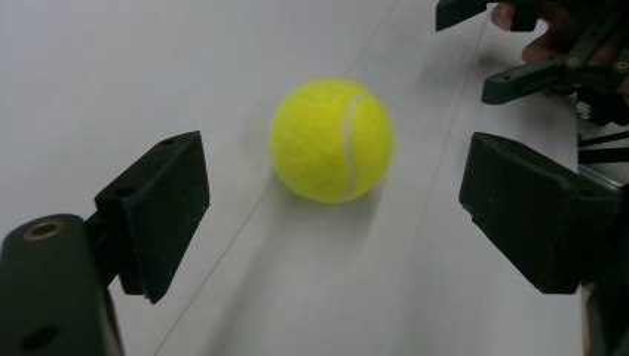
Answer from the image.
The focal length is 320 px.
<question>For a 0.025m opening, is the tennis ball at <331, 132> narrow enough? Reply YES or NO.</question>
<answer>NO</answer>
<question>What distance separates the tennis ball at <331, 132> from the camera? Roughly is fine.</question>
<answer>0.14m</answer>
